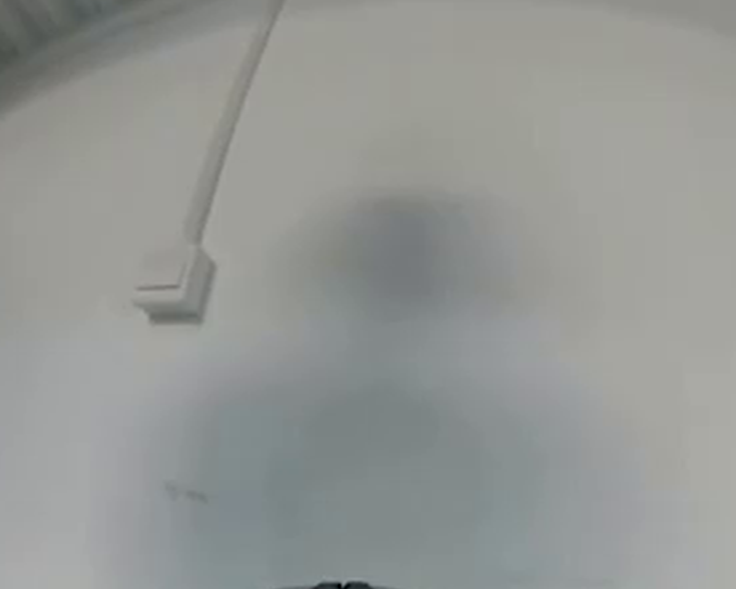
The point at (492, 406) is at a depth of 0.389 m.
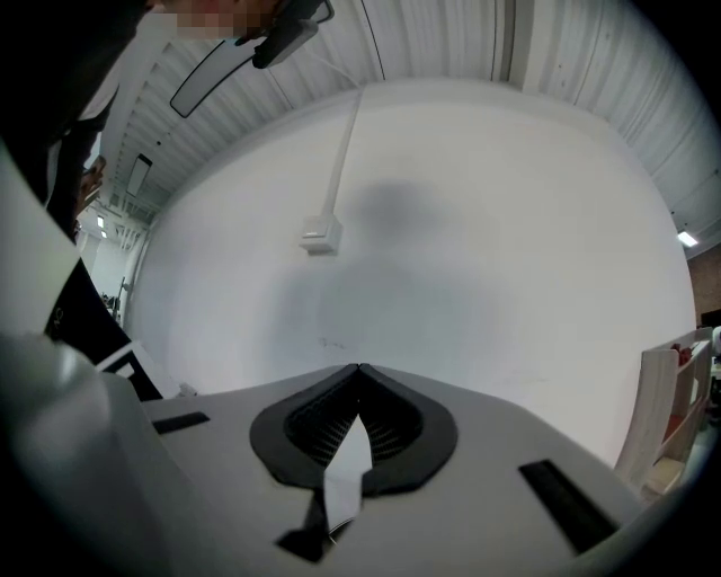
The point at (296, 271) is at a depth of 0.437 m.
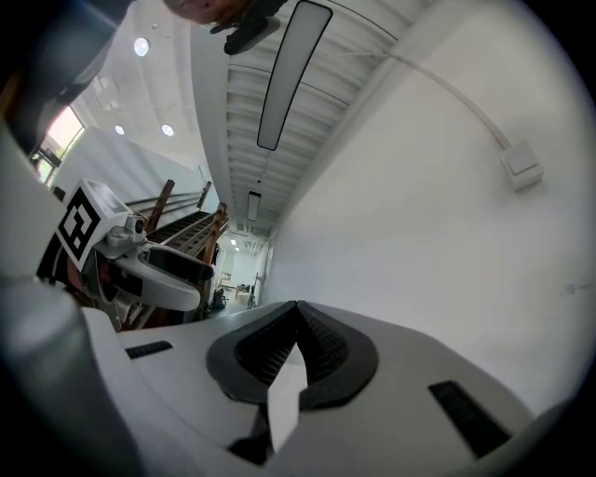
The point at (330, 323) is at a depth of 0.067 m.
